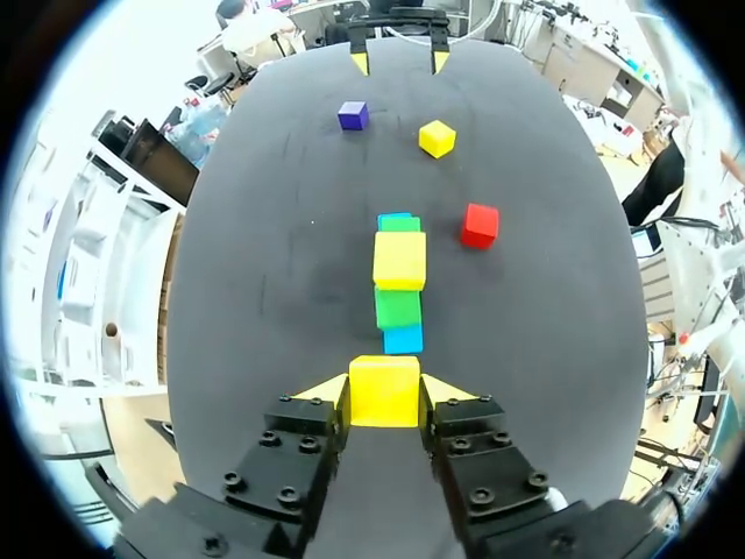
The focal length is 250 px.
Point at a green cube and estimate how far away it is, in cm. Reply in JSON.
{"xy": [397, 308], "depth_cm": 16.5}
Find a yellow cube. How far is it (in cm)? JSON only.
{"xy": [399, 259], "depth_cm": 14.6}
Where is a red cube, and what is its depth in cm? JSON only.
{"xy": [480, 230], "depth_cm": 20.6}
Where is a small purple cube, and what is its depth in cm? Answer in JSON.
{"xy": [353, 113], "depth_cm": 25.6}
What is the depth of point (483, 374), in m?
0.20
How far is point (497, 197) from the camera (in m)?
0.24
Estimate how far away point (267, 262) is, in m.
0.25
